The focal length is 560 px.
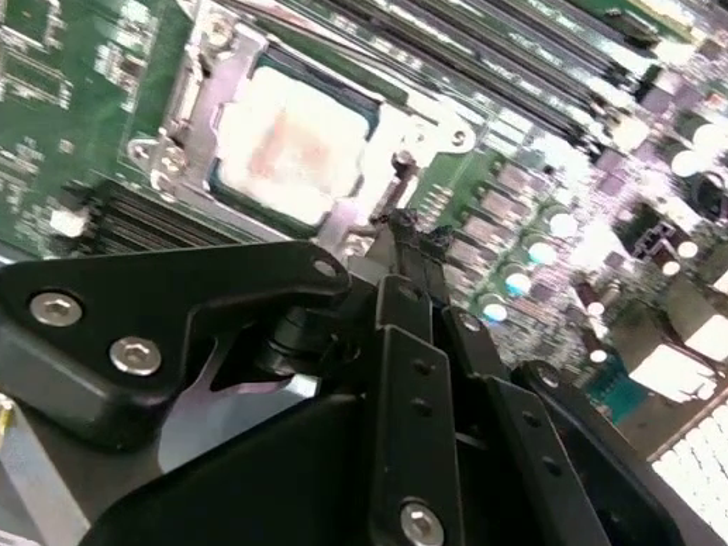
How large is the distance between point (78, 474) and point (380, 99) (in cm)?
14.1

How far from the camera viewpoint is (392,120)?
177mm

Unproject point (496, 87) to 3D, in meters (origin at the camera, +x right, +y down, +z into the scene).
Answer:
(0.041, -0.057, 0.174)

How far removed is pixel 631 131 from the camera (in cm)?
16.2

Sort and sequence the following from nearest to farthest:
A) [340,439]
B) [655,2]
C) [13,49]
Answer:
[340,439]
[655,2]
[13,49]

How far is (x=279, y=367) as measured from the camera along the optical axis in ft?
0.355

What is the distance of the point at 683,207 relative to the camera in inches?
7.48

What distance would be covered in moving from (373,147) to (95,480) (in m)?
0.138

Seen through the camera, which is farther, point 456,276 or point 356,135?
point 456,276

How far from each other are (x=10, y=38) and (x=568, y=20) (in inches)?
6.85

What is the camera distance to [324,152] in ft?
0.599

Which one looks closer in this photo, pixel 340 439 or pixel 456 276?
pixel 340 439

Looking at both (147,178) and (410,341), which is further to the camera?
(147,178)

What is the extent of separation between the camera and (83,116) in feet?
0.626

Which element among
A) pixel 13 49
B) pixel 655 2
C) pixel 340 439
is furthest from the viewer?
pixel 13 49

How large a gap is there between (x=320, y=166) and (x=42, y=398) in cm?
13.1

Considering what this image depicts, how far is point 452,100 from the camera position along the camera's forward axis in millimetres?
178

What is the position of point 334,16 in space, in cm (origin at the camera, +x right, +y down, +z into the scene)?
(-0.9, -7.6, 16.8)

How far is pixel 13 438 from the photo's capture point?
0.069m

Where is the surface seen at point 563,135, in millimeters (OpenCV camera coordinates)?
(64, -44, 179)

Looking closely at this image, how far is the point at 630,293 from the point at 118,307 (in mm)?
187

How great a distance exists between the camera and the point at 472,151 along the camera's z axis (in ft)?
0.611
